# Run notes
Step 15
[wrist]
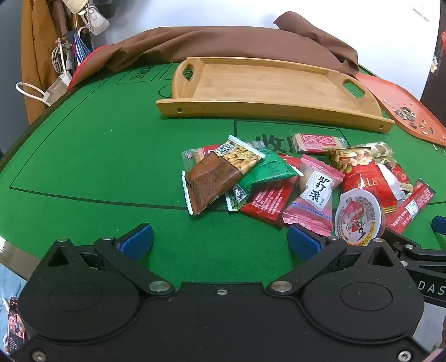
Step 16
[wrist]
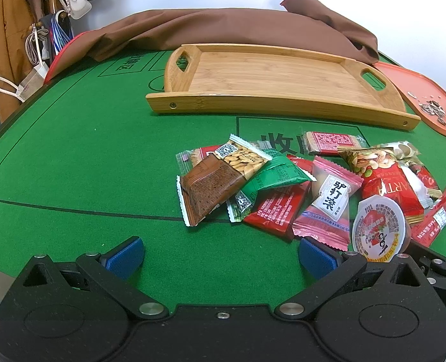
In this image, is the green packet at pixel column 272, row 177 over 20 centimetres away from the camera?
Nope.
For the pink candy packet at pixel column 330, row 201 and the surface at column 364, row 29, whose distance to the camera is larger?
The surface at column 364, row 29.
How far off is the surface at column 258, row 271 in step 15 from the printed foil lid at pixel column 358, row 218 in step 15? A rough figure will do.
9 centimetres.
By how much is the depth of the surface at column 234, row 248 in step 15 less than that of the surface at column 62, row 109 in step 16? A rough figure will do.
16 centimetres.
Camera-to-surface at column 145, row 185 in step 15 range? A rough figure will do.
19 centimetres.
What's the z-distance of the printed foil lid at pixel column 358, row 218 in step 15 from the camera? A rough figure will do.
13 centimetres.
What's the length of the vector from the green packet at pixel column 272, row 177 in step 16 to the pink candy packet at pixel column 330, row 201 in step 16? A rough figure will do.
4 centimetres.
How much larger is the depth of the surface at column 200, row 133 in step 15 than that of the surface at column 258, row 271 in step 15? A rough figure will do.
12 centimetres.
